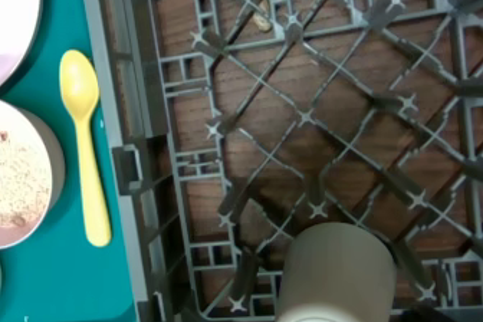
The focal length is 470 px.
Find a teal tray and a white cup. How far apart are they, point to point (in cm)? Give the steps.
Teal tray: at (63, 305), depth: about 41.3 cm
White cup: at (338, 273), depth: about 26.9 cm
Offset in the image plane: about 20.6 cm
Depth offset = 41.3 - 26.9 = 14.4 cm
Total distance = sqrt(offset in the image plane^2 + depth offset^2) = sqrt(20.6^2 + 14.4^2) = 25.1 cm
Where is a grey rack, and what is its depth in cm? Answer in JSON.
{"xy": [373, 58], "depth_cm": 32.0}
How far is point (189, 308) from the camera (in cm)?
35.5
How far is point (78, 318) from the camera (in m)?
0.412
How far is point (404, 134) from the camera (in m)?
0.323
